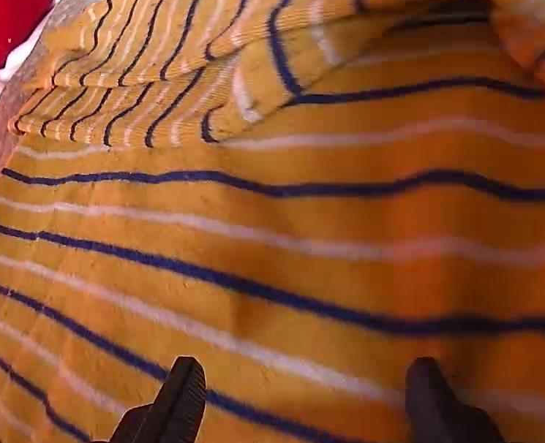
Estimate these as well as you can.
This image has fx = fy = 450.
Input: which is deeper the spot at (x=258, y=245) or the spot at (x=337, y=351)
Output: The spot at (x=258, y=245) is the farther one.
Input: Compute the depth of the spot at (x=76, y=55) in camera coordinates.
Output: Maybe 12.9 in.
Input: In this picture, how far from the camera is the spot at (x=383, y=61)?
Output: The camera is 6.8 in from the spot at (x=383, y=61).
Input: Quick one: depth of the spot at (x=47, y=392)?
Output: 7.2 in.
